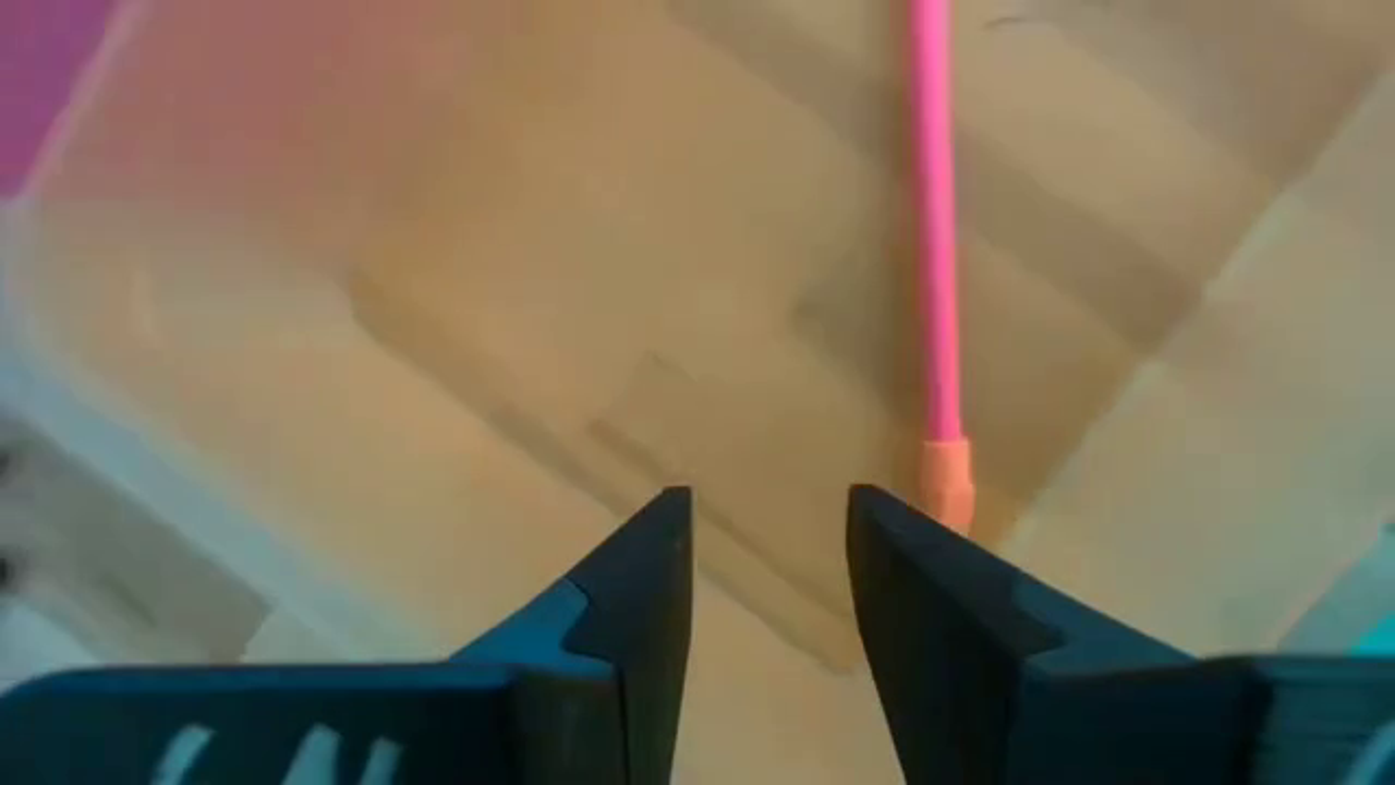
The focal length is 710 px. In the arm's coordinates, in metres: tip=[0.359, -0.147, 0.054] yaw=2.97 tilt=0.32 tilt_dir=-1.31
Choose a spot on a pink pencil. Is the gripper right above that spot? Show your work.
Pink pencil: at (936, 243)
Spot straight below the gripper: (790, 454)
Gap right in the picture ≈ 0.032 m
Gap up in the picture ≈ 0.048 m
Picture right, in the arm's axes = (cos(yaw), sin(yaw)) = (cos(2.97), sin(2.97)) = (-0.985, 0.171)
Picture up, in the arm's axes = (-sin(yaw), cos(yaw)) = (-0.171, -0.985)
Move = gap right × picture right + gap up × picture up = 0.032 × (-0.985, 0.171) + 0.048 × (-0.171, -0.985) = (-0.040, -0.042) m
New position = tip + move = (0.359, -0.147) + (-0.040, -0.042) = (0.319, -0.189) m
Distance to move = √((-0.040)² + (-0.042)²) = 0.058 m
Lined up (within 0.02 m)? 0.058 ≥ 0.02, so no
